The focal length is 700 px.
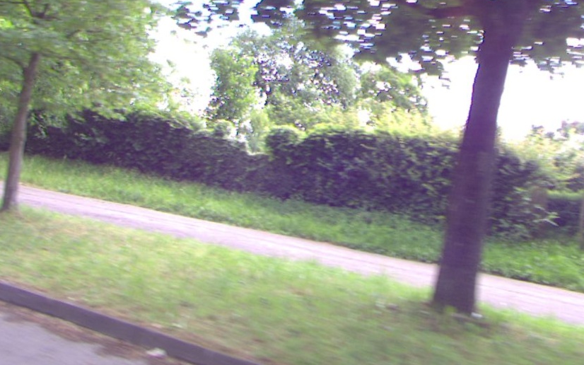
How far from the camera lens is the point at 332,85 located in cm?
3876

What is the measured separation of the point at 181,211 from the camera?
16781 millimetres

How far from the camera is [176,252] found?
30.2ft

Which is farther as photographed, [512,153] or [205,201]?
[205,201]

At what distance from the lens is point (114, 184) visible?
18737 mm

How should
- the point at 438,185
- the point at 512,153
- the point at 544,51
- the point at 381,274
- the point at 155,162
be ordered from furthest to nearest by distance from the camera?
1. the point at 155,162
2. the point at 438,185
3. the point at 512,153
4. the point at 381,274
5. the point at 544,51

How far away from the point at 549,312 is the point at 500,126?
384 cm

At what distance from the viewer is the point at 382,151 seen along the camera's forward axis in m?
15.7

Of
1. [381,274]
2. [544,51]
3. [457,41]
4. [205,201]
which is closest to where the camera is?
[544,51]

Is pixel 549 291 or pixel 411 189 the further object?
pixel 411 189

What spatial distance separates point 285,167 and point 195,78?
15702mm

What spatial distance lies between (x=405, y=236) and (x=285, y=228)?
268 cm

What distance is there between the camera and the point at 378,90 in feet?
90.9

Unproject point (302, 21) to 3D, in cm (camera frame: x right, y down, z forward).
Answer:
(12, -169, 760)

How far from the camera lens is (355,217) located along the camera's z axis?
51.3ft

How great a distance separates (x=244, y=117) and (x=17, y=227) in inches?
925

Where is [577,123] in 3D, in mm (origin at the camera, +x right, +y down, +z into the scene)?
(7757, -1538, 18223)

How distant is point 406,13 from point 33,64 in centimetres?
541

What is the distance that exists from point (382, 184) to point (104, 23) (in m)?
8.54

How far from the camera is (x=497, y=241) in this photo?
13.5 metres

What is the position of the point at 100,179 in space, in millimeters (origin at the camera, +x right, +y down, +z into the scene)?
(-5447, -98, 20809)

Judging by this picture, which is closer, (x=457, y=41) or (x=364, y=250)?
(x=457, y=41)

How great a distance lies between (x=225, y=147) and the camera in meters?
18.9
